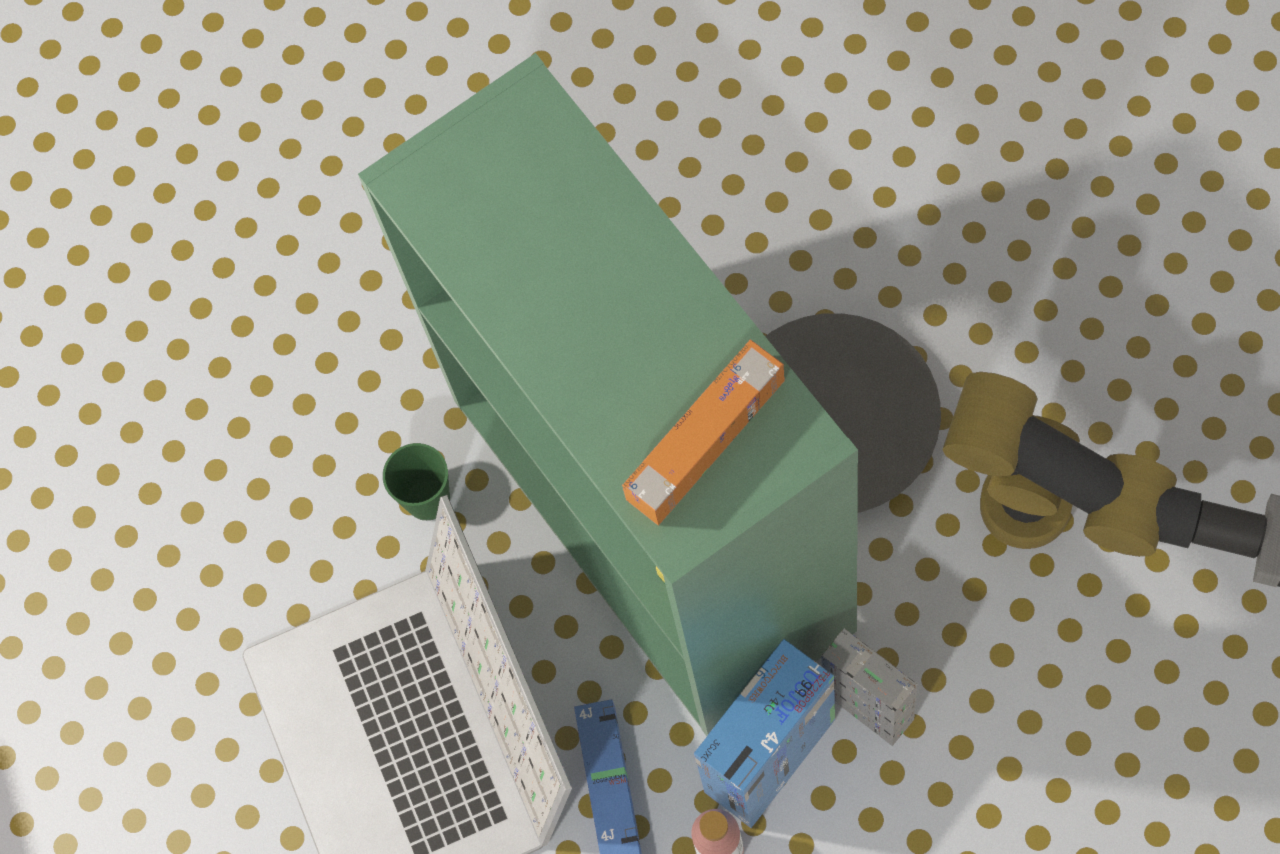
Q1. Estimate the real-world distance between the cup seen at (417, 479) and the bottle seen at (716, 833).
A1. My estimate is 0.59 m.

Q2. Give me the range from the camera to the spot at (230, 603).
A2. 3.01 m from the camera.

Q3. If I'm looking through this camera, how far away is the box seen at (870, 687)?
A3. Roughly 2.74 m from the viewpoint.

Q4. How far back is the laptop seen at (412, 718) relative to the spot at (625, 453), as seen by the camera?
A4. It's 0.58 m farther away.

Q5. how far the laptop seen at (412, 718) from the box seen at (870, 687)
A5. It comes to 0.54 m.

Q6. Looking at this photo, what's the depth of the bottle seen at (716, 833)?
A6. I'd estimate 2.73 m.

Q7. The cup seen at (417, 479) — depth?
A7. 3.03 m, roughly.

Q8. Taking depth into account, what's the distance between the spot at (625, 453) and the spot at (486, 666)?
A8. About 0.57 m.

